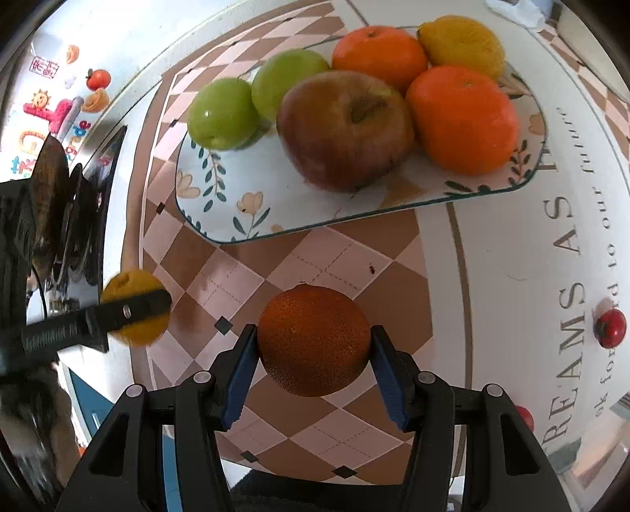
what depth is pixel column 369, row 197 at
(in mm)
Somewhere near 121mm.

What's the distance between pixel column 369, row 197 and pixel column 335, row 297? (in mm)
Straight line: 56mm.

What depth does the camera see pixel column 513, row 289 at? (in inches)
Somewhere near 4.2in.

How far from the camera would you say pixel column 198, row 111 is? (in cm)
12.6cm.

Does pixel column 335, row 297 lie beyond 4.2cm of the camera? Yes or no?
yes

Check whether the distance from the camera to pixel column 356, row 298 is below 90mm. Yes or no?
no

